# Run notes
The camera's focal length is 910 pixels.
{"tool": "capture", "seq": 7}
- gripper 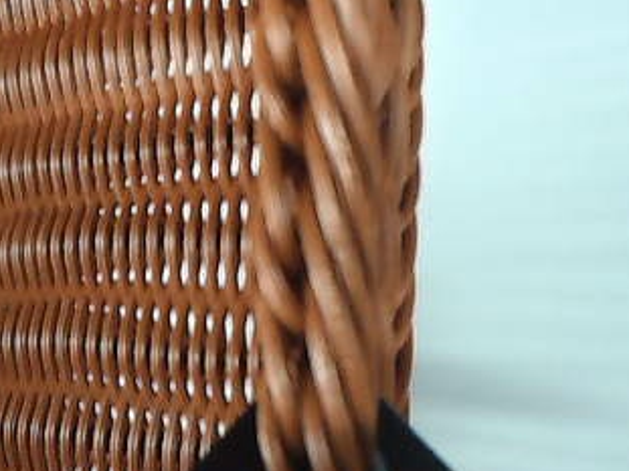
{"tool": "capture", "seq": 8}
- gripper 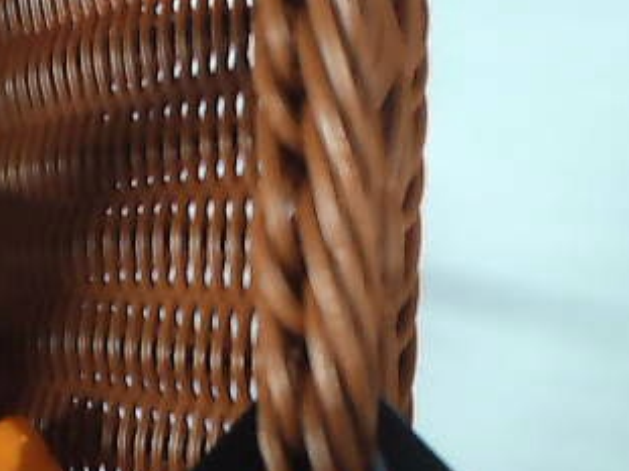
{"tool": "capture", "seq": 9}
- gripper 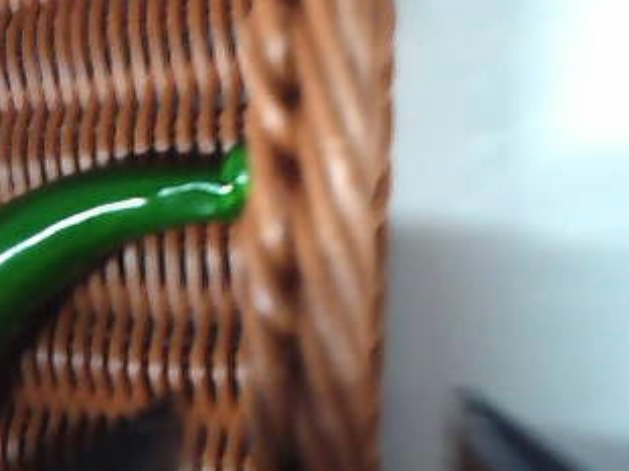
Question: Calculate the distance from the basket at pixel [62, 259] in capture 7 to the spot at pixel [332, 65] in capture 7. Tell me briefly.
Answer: Roughly 14.2 cm.

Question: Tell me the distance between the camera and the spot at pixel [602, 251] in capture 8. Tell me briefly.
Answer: Estimated at 27.8 cm.

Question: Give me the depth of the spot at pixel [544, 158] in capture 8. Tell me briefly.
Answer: That's 29.6 cm.

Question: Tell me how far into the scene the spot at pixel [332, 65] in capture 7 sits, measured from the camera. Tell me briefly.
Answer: Close to 10.7 cm.

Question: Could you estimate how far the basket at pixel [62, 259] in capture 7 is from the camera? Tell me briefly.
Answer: Estimated at 23.0 cm.

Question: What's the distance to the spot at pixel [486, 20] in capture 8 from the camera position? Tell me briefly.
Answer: Somewhere near 32.2 cm.

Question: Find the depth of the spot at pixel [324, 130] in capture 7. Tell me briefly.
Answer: Looks like 10.6 cm.

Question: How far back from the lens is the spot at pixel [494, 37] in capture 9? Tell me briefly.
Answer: I'd estimate 16.4 cm.

